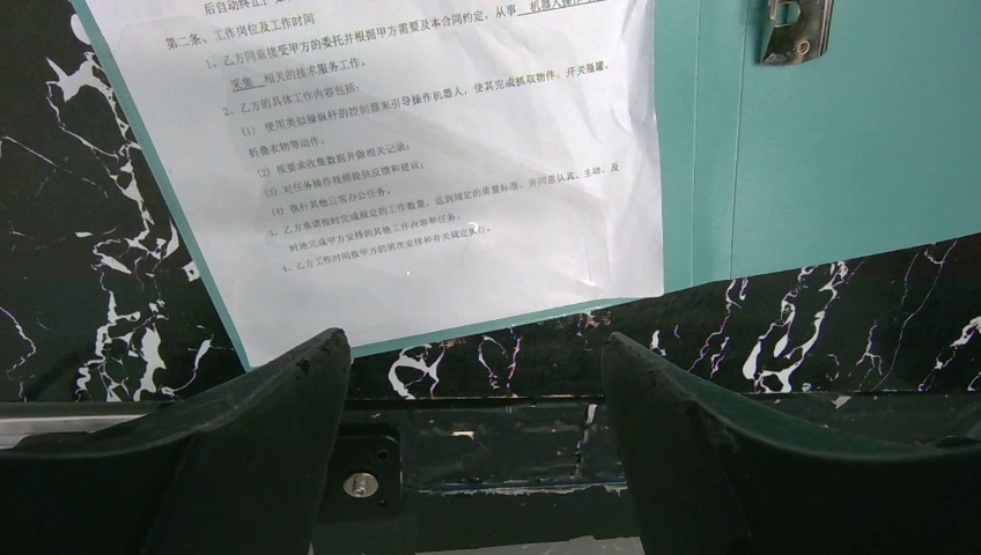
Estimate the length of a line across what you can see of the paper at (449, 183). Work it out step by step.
Real size: about 21.9 cm
Edge pixels: (161, 183), (659, 183)
Apparent size = 659 - 161 = 498 px
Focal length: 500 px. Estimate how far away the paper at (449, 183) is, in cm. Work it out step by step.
Depth = focal length * real size / apparent size = 500 * 21.9 / 498 = 22.0 cm
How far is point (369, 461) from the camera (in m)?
0.291
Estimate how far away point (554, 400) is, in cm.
28.9
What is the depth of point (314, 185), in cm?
21.5
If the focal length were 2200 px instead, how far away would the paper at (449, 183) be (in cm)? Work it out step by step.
Depth = focal length * real size / apparent size = 2200 * 21.9 / 498 = 96.7 cm
